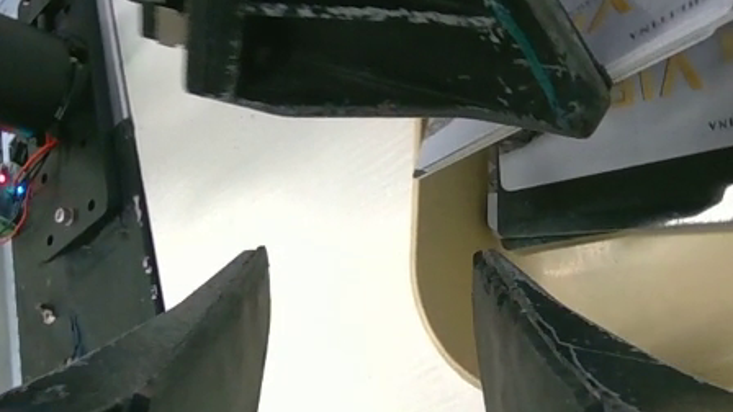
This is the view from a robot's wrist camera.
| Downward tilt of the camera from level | 51° |
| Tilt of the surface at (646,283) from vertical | 89° |
